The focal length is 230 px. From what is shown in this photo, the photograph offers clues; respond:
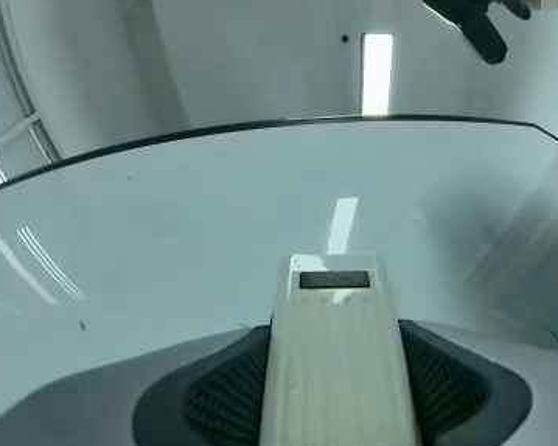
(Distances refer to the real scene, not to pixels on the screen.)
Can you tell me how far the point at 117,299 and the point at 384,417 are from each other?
0.480ft

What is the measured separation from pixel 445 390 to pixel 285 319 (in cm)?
6.1

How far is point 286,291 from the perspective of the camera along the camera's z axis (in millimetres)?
92

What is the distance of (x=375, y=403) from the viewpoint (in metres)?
0.065

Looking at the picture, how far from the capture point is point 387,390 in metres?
0.066

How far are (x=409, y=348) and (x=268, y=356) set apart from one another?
0.052 metres

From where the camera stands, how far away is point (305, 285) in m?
0.092

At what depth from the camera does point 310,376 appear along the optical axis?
7.5cm

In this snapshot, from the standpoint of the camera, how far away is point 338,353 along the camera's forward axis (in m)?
0.076

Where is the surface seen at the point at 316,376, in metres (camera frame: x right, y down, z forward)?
(0.011, 0.055, 0.074)

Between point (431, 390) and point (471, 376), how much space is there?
2.3cm

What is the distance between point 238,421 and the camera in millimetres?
67

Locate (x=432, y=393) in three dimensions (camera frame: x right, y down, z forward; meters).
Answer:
(0.048, 0.058, 0.057)

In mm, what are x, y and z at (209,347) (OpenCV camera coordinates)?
(-23, 39, 70)

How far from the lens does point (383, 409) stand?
6.4cm

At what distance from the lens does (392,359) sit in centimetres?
7.0
